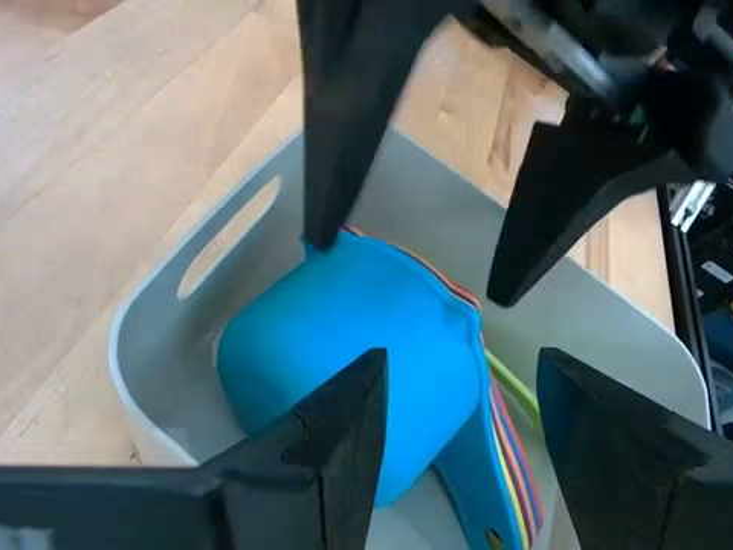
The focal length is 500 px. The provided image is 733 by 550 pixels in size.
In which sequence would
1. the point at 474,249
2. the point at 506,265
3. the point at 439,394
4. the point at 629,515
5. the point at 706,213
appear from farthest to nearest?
the point at 706,213 → the point at 474,249 → the point at 506,265 → the point at 439,394 → the point at 629,515

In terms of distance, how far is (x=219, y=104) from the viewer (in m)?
0.28

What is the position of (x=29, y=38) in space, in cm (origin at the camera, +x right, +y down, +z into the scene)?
(-15.9, -11.2, 25.0)

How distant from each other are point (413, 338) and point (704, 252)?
0.58m

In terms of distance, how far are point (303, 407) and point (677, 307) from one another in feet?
1.31

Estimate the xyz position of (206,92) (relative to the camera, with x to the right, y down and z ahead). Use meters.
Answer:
(-0.086, -0.099, 0.279)

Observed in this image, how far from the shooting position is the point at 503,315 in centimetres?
23.3

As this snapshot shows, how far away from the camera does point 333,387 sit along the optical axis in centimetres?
8.4

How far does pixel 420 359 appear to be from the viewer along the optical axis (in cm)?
15.1

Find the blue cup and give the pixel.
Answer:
(335, 367)

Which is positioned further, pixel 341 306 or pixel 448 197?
pixel 448 197

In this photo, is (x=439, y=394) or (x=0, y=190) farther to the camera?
(x=0, y=190)

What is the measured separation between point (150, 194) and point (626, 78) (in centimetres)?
20.0

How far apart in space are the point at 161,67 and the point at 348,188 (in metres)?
0.20

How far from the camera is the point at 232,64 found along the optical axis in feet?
0.98

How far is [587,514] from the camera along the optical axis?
3.08 inches

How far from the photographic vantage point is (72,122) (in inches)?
9.28

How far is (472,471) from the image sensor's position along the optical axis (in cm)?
18.7
